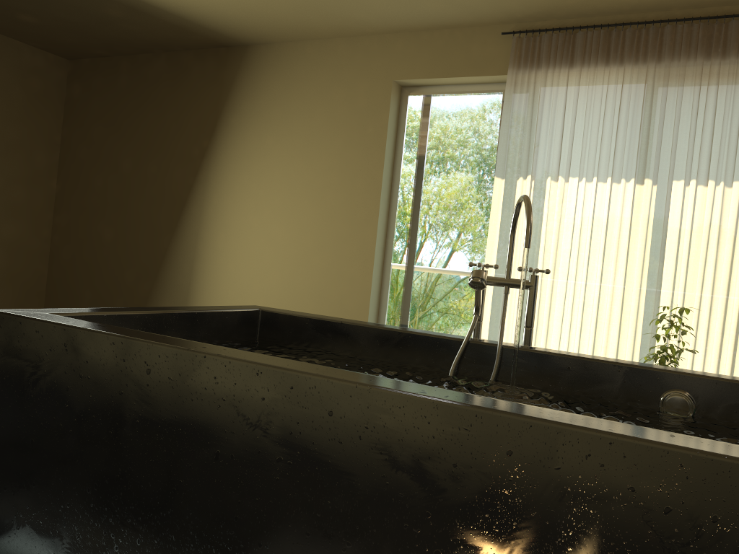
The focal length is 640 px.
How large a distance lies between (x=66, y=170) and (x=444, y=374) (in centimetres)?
547

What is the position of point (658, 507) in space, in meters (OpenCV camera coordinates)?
(0.40, 0.33, 0.89)

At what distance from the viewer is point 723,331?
3606 millimetres

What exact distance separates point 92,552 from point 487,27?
399 cm

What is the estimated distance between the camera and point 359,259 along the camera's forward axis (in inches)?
186

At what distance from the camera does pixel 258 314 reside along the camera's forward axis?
239 cm

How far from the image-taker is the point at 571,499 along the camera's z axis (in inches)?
36.9

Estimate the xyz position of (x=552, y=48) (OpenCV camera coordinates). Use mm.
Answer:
(1176, -1406, 4114)

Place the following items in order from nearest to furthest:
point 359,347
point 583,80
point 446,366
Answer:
point 446,366 < point 359,347 < point 583,80

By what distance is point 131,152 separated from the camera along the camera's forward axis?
5.85m

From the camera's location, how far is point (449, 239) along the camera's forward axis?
4.60 meters

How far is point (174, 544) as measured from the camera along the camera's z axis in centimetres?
128

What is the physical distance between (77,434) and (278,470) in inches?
21.2

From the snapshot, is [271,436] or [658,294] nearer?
[271,436]

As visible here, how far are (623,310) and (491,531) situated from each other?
316 centimetres

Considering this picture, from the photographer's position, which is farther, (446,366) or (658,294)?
(658,294)

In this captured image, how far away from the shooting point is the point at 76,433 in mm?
1420

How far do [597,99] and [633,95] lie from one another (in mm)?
203

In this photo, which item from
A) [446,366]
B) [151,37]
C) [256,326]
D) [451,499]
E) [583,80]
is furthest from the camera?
[151,37]

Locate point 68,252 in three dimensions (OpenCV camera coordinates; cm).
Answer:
(-290, -14, 618)

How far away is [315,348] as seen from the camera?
2285mm

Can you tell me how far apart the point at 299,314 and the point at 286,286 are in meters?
2.71
